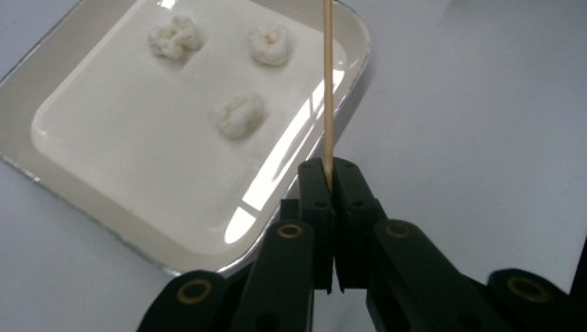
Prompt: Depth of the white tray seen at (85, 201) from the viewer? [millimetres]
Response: Around 135 millimetres

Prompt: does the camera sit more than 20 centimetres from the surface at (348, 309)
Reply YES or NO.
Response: NO

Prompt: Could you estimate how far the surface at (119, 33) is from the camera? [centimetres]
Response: Around 17.3 centimetres

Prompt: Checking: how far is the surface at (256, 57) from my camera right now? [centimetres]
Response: Around 15.8 centimetres

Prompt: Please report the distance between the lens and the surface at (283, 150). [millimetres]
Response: Around 149 millimetres

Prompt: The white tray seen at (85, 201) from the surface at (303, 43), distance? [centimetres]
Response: Around 13.4 centimetres

